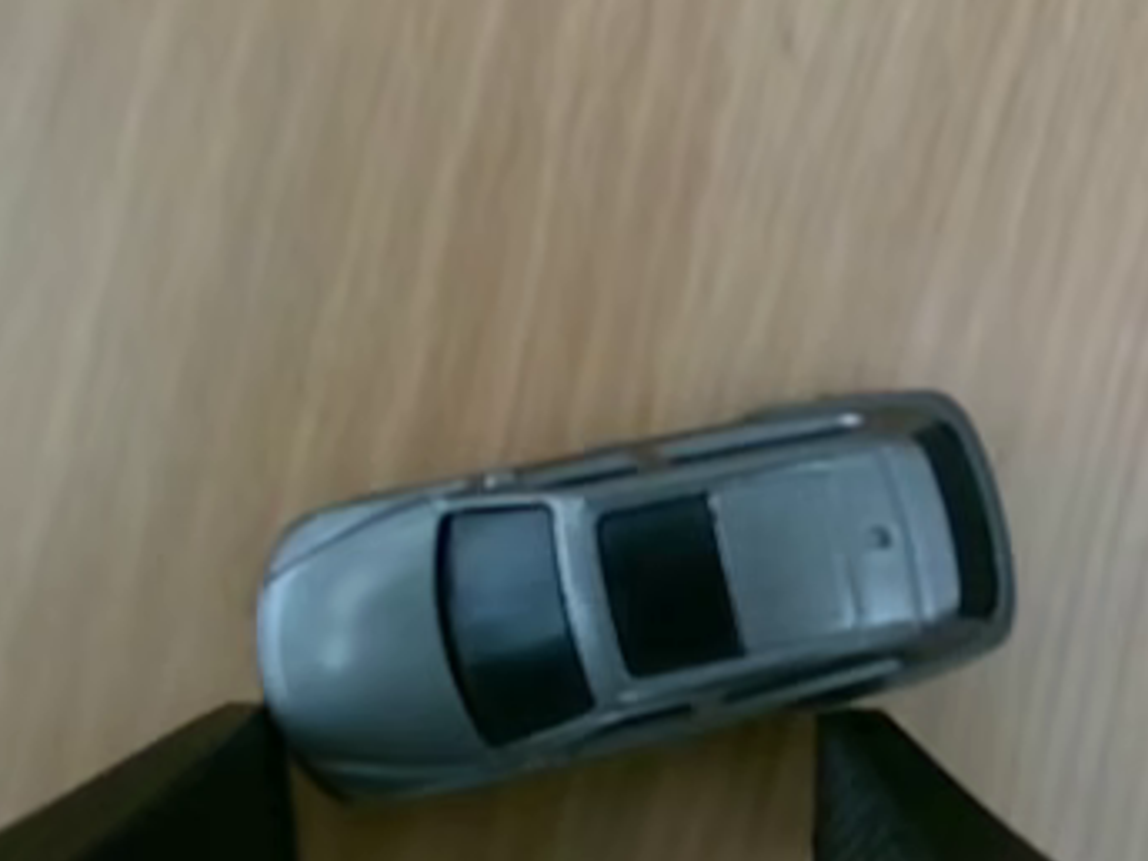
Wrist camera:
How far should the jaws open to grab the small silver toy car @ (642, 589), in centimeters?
About 2.5 cm, judging by the image.
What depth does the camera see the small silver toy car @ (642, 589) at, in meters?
About 0.107 m.
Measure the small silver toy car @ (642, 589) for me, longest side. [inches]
around 2.6 in
